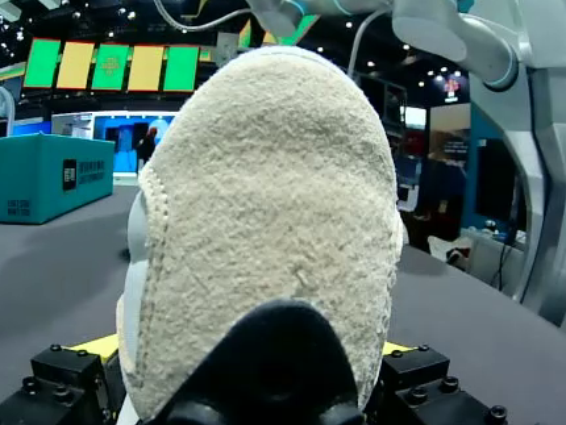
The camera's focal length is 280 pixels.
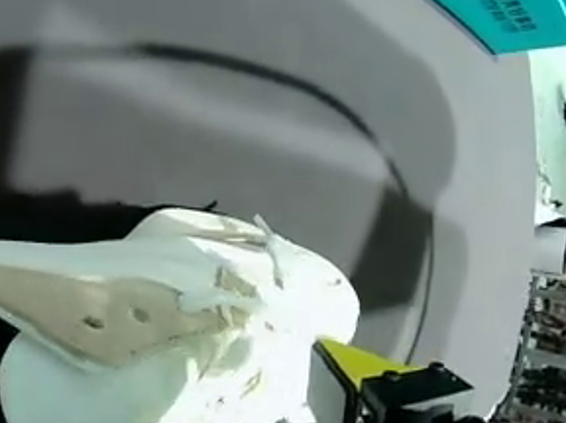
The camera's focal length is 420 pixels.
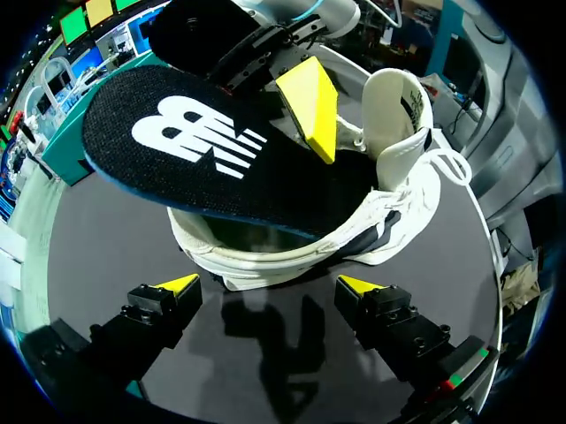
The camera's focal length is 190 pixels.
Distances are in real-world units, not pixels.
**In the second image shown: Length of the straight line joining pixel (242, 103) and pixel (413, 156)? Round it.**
19 cm

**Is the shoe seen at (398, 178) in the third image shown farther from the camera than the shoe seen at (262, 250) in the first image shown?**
yes

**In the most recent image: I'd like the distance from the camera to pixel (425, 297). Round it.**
16 cm

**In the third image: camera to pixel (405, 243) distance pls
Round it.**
16 cm

